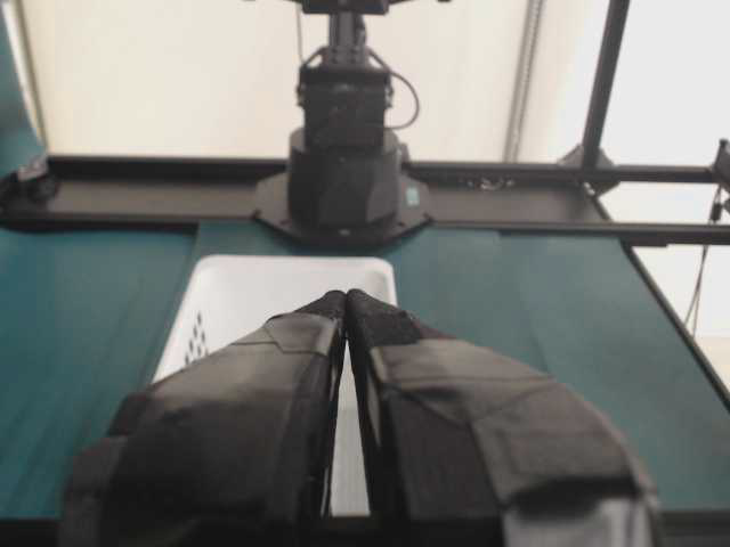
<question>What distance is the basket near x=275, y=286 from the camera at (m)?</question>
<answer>0.53</answer>
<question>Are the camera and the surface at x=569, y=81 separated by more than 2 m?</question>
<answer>no</answer>
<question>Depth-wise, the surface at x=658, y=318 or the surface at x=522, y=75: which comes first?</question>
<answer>surface at x=658, y=318</answer>
